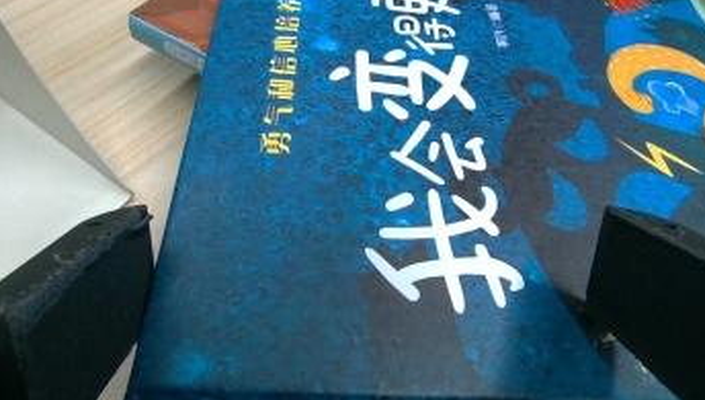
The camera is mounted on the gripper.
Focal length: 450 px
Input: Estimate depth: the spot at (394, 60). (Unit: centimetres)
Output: 13.2 centimetres
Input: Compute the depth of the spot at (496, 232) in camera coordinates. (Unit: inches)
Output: 4.1 inches
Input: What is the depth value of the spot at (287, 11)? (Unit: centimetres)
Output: 13.7 centimetres
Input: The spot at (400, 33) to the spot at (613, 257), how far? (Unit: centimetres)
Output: 9.0 centimetres
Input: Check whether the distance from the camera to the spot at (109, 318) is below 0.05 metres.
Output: no
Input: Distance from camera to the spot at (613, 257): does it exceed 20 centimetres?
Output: no
